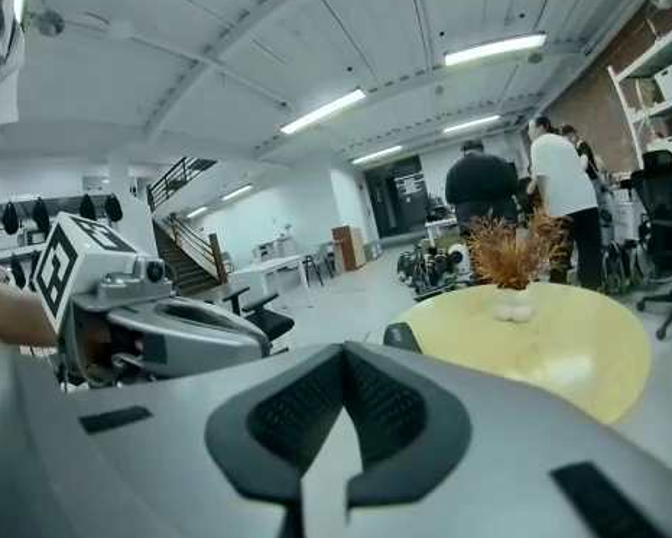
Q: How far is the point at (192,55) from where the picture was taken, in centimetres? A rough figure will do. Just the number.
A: 105
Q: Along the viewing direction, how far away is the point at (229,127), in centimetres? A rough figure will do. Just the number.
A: 266
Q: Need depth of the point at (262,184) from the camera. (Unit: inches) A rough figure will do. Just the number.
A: 193
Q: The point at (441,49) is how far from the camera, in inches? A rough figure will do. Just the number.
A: 64
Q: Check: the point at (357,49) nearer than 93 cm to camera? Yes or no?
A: No
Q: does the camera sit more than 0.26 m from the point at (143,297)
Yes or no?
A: No
